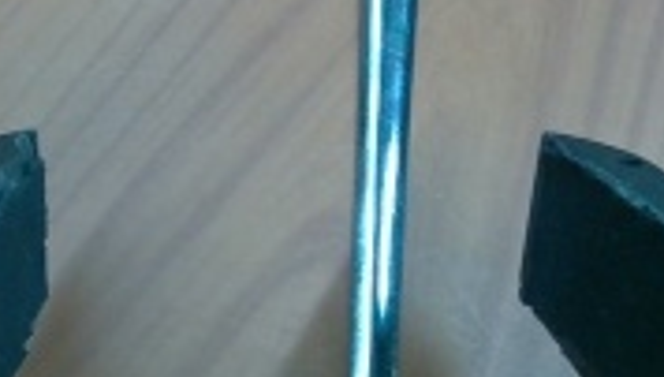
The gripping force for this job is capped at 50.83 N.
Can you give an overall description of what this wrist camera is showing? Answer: A shiny, slender rod-like object runs from the top to the bottom of the view, between two dark gripper fingers at the left and right edges. Behind it is a pale surface with a streaky, wood-like grain.
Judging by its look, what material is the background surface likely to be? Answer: It appears to be wood or a wood-effect laminate.
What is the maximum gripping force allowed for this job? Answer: The maximum gripping force allowed is 50.83 N.
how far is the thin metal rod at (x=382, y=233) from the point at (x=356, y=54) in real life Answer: 33 mm
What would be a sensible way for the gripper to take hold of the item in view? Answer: Close both fingers evenly on its sides, using a steady grip since its smooth surface could slip.
